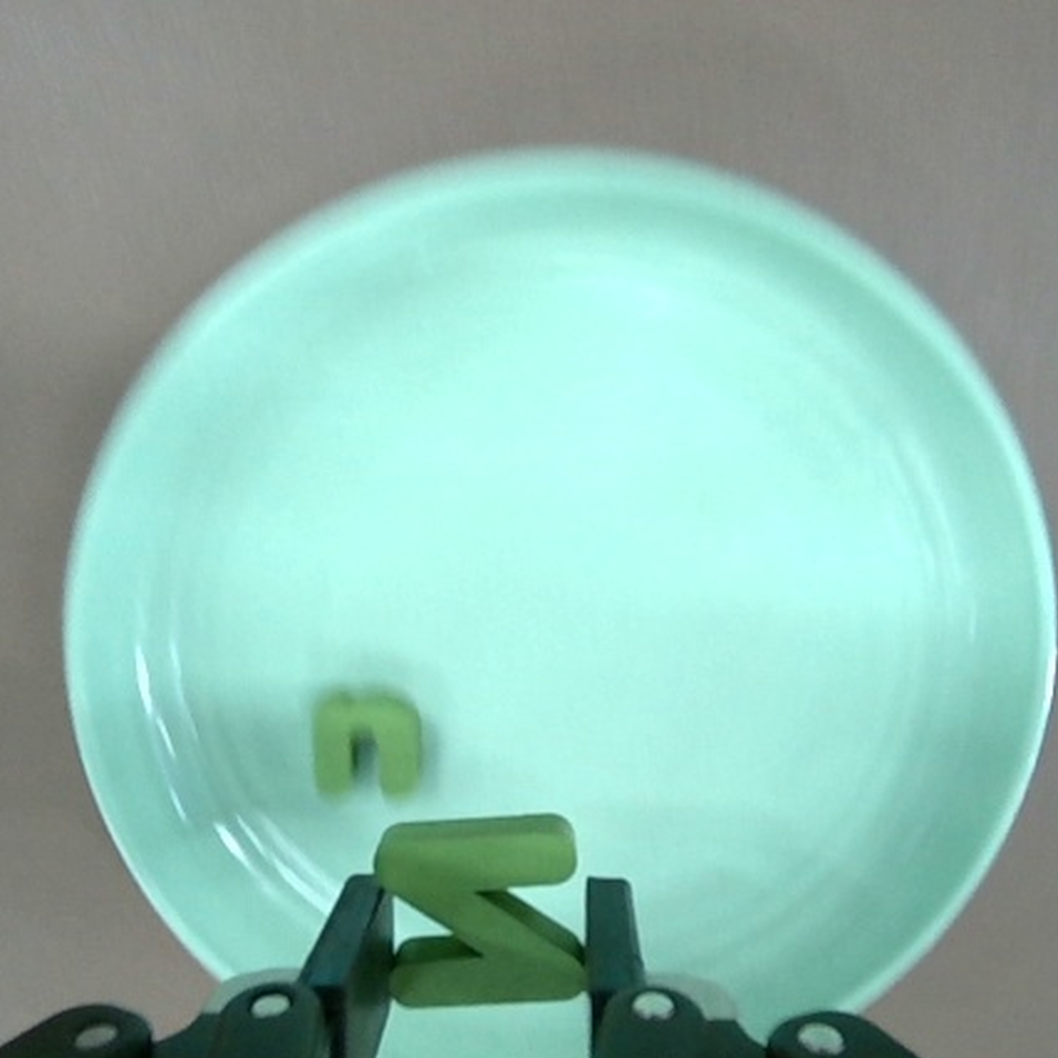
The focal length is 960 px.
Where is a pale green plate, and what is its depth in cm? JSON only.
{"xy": [244, 422], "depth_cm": 19.3}
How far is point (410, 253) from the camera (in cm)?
18.0
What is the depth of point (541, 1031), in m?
0.229
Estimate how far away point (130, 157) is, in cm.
19.1
